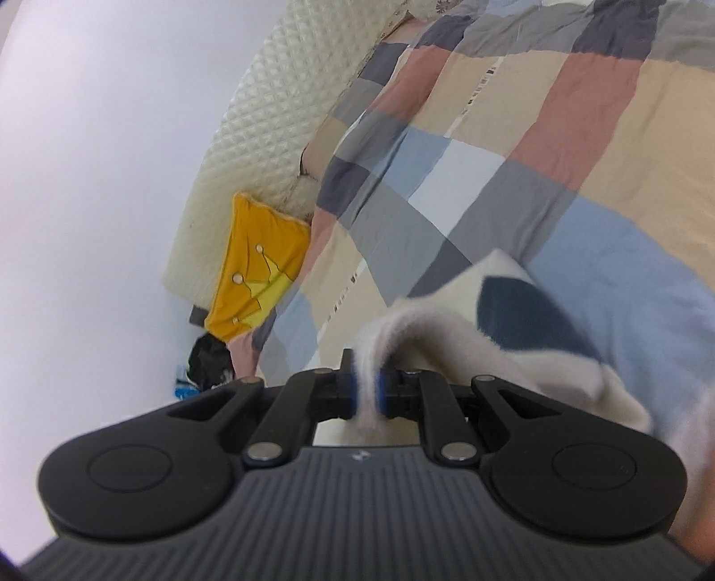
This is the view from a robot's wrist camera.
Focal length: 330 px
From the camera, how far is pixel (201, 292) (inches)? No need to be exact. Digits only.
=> 57
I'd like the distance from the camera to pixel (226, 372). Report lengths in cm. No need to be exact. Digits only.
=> 150
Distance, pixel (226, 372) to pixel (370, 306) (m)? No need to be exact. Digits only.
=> 1.17
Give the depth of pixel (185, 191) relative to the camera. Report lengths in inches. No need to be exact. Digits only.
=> 49
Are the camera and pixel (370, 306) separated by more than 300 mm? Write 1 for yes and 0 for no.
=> 1
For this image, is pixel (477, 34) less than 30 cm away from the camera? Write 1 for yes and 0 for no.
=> 0
